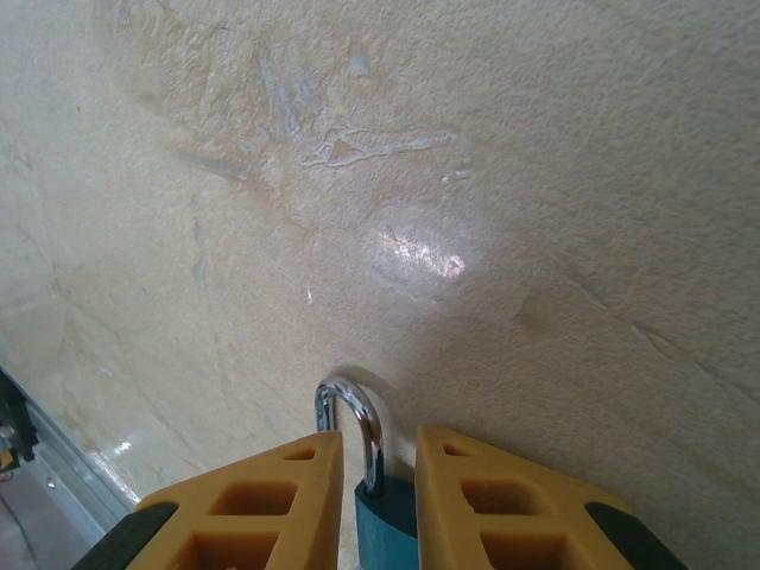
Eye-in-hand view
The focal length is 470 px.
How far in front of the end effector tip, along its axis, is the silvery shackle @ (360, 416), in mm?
About 7 mm, forward only.
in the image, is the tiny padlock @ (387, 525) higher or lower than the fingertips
In the image, the tiny padlock @ (387, 525) appears lower than the fingertips.
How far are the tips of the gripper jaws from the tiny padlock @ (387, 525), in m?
Around 0.013 m to the tiny padlock @ (387, 525).
